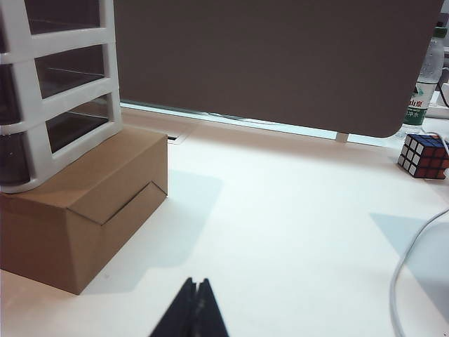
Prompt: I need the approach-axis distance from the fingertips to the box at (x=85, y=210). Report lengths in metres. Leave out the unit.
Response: 0.142

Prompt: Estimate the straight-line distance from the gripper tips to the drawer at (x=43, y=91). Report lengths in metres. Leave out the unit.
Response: 0.233

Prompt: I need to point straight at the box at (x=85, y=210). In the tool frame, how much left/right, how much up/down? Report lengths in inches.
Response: 4.4 left and 3.4 down

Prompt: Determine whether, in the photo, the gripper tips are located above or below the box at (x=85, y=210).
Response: below

